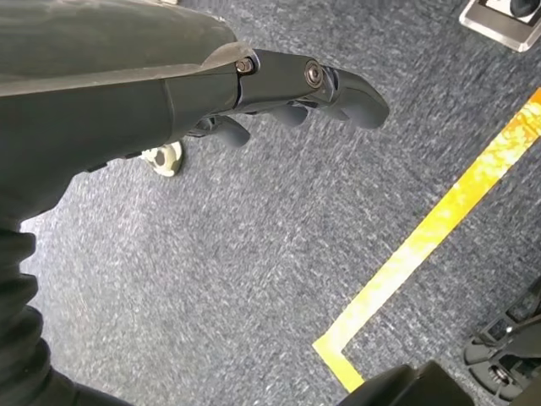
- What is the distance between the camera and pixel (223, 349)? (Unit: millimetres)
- 923 mm
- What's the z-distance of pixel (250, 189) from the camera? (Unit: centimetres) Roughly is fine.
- 84 cm
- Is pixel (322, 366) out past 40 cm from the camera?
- Yep
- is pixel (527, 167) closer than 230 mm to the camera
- Nope
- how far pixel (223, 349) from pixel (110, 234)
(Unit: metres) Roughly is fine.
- 0.66 m
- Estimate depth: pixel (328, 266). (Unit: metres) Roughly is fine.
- 0.71 m
